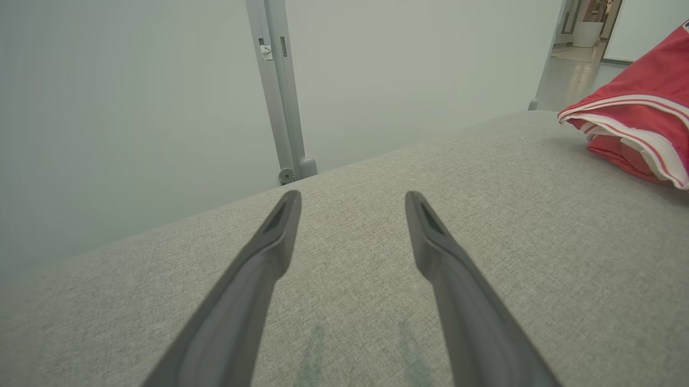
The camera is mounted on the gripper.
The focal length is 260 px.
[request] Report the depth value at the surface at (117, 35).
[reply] 0.376 meters
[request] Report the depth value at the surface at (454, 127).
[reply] 0.864 meters
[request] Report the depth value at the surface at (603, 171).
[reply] 0.281 meters
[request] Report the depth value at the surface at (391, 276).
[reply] 0.175 meters
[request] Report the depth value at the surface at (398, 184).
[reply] 0.278 meters
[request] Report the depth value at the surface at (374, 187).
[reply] 0.278 meters
